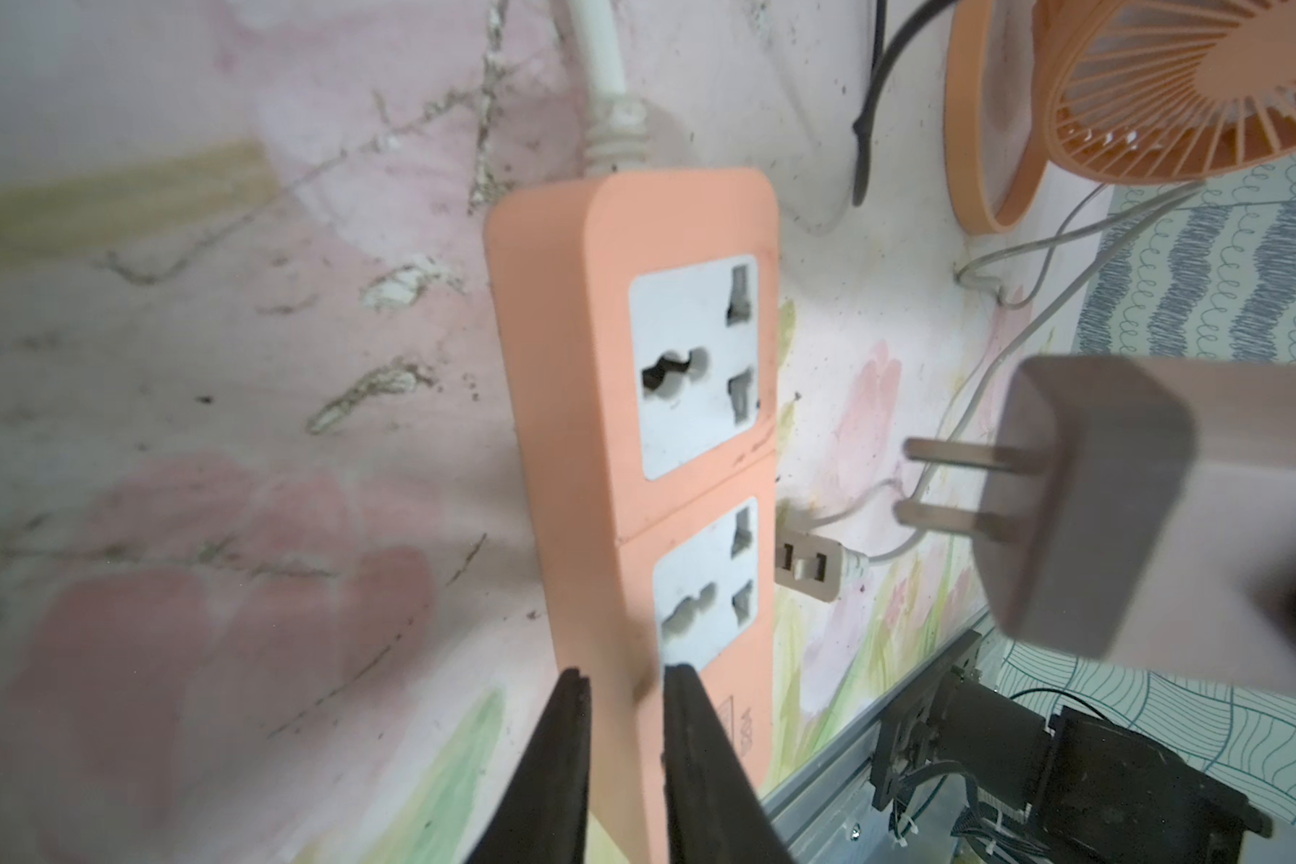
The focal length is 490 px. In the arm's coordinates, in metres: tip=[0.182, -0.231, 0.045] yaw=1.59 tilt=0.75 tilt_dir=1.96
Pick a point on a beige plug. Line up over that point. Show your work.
Beige plug: pixel (1071, 507)
Where the gripper would land: (624, 691)
Error right in the picture ≈ 0.034 m
Error up in the picture ≈ 0.043 m
Picture right, in the arm's axes = (cos(yaw), sin(yaw)) = (cos(1.59), sin(1.59)) = (-0.019, 1.000)
Picture up, in the arm's axes = (-sin(yaw), cos(yaw)) = (-1.000, -0.019)
Move = error right × picture right + error up × picture up = 0.034 × (-0.019, 1.000) + 0.043 × (-1.000, -0.019) = (-0.044, 0.033) m
Target = tip + move = (0.182, -0.231) + (-0.044, 0.033) = (0.138, -0.198) m
Distance to move = √((-0.044)² + 0.033²) = 0.055 m
Lined up already (within 0.02 m)? 0.055 ≥ 0.02, so no
